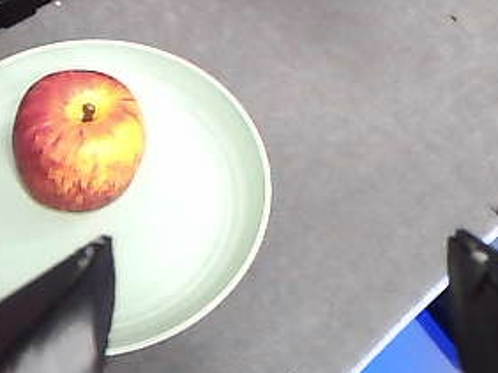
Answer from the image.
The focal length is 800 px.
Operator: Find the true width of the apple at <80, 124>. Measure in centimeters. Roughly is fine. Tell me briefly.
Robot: Edge to edge, the apple at <80, 124> spans 7 cm.
